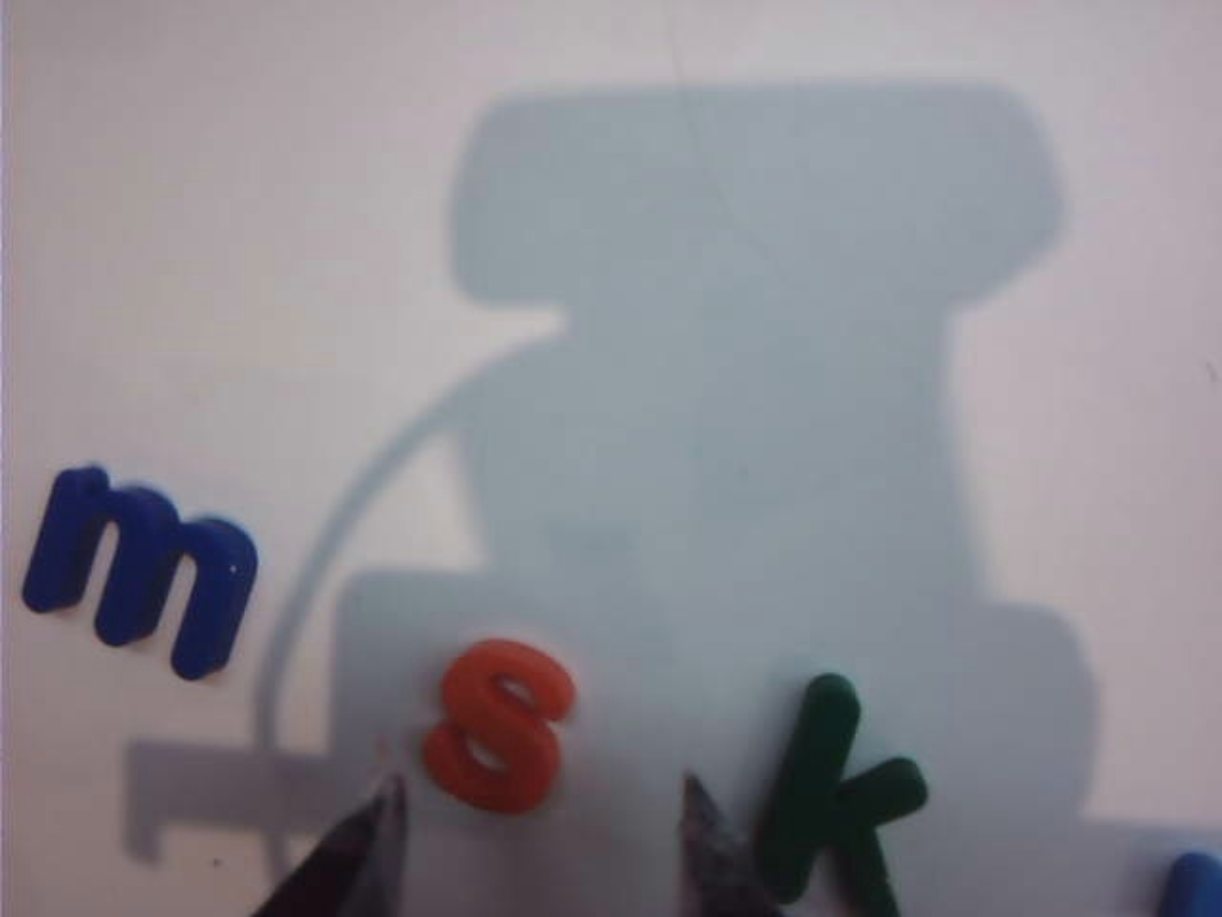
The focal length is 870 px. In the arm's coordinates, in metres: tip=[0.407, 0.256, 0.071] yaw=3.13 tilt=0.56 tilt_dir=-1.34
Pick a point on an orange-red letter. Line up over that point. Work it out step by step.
Orange-red letter: pixel (489, 715)
Spot straight below the gripper: (593, 711)
Offset right in the image: about -0.014 m
Offset up in the image: about 0.000 m
Image right, in the arm's axes = (cos(yaw), sin(yaw)) = (cos(3.13), sin(3.13)) = (-1.000, 0.012)
Image up, in the arm's axes = (-sin(yaw), cos(yaw)) = (-0.012, -1.000)
Move = offset right * image right + offset up * image up = -0.014 * (-1.000, 0.012) + 0.000 * (-0.012, -1.000) = (0.014, 0.000) m
Target = tip + move = (0.407, 0.256) + (0.014, 0.000) = (0.421, 0.256) m
Distance to move = sqrt(0.014^2 + 0.000^2) = 0.014 m
Lined up before the move (within 0.02 m)? 0.014 < 0.02, so yes
